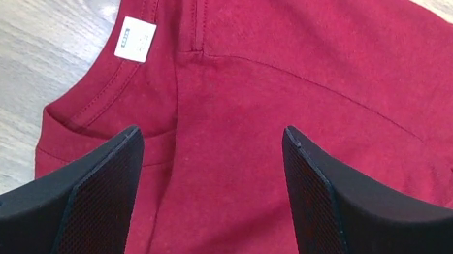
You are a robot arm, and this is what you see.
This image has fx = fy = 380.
Going by the image alone, is the small white sewn-in label on the right or the left of the red cloth at (x=273, y=40)? left
Quick check: is the small white sewn-in label less than 3 centimetres wide? Answer yes or no. Yes
